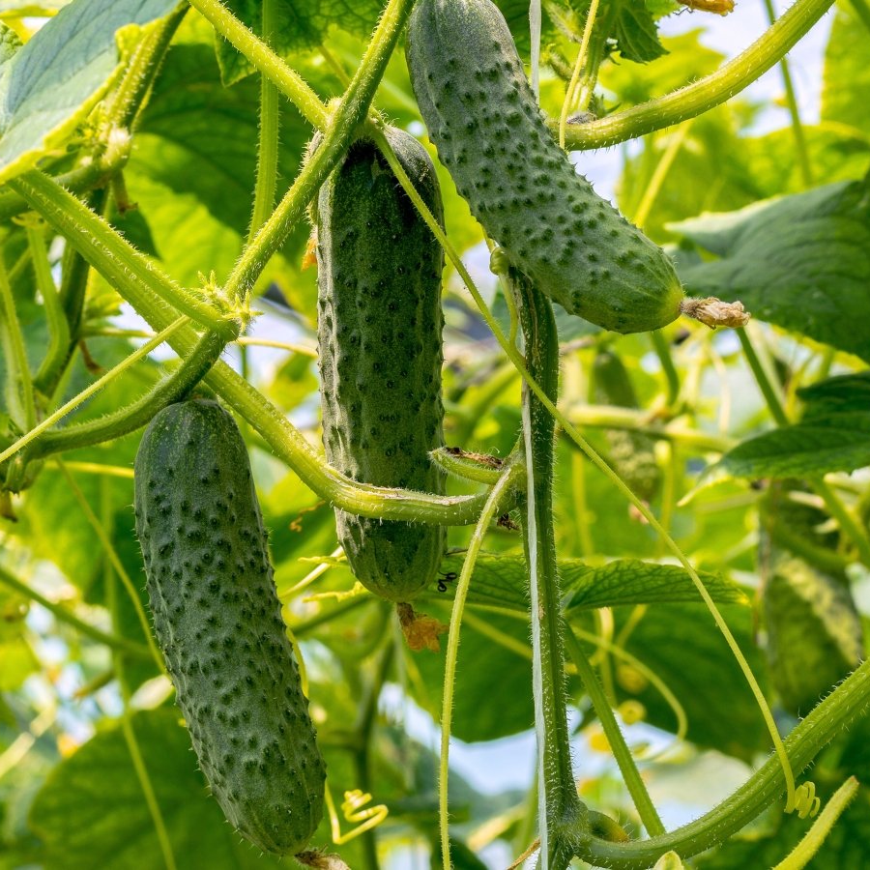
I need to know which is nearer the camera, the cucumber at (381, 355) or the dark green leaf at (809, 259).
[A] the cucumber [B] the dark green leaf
[A] the cucumber
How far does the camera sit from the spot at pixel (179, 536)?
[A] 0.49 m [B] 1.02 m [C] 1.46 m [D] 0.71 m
[A] 0.49 m
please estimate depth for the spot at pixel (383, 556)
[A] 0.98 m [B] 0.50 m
[B] 0.50 m
